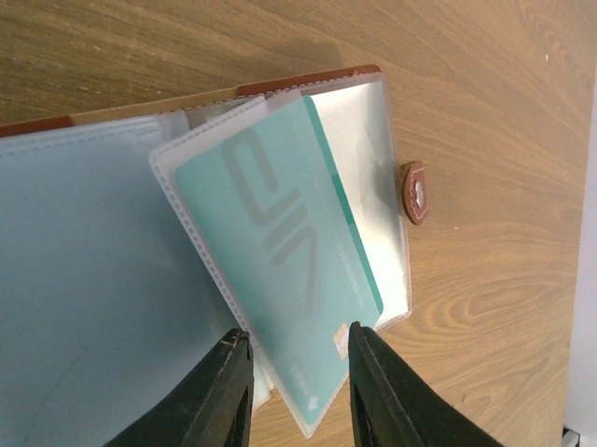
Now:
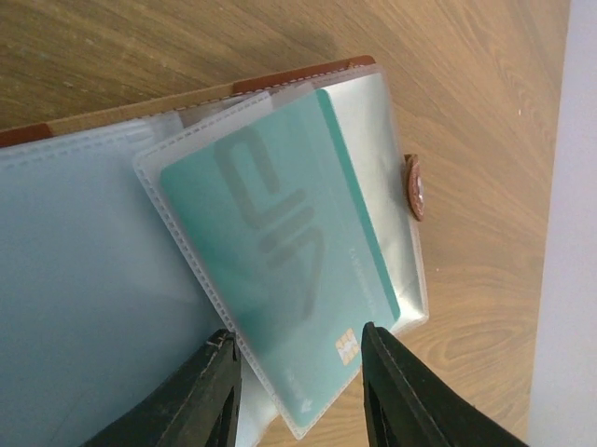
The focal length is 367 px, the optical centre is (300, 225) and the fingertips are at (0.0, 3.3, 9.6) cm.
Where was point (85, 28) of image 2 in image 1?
[92, 36]
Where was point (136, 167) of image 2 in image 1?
[153, 163]
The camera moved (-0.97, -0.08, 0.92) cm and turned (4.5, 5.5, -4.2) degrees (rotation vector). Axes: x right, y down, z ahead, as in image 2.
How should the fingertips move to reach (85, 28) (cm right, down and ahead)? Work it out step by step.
In image 1: (92, 36)
Lens distortion: small
With the camera's turn undone = (92, 36) rotated by (-4.5, -5.5, 4.2) degrees = (66, 45)
Parallax in x = 66 − 85 = -19 px
Pixels from centre = 66 − 300 = -234 px
Depth = (focal length × move right − pixels from centre × move ahead) / parallax = (367 × (-0.97) − (-234) × 0.92) / (-19) = (-355.99 − (-215.28)) / (-19) = -140.71 / (-19) = 7.4 cm
Right of the camera = (x − centre x) × depth / focal length = (85 − 300) × 7.4 / 367 = -4.3 cm
Down from the camera = (y − centre y) × depth / focal length = (28 − 225) × 7.4 / 367 = -4.0 cm
From the fingertips = (right, down, depth) − fingertips = (-4.3, -4.0, 7.4) − (0.0, 3.3, 9.6) = (-4.3, -7.3, -2.2) cm
Is that point where the fingertips would close? no
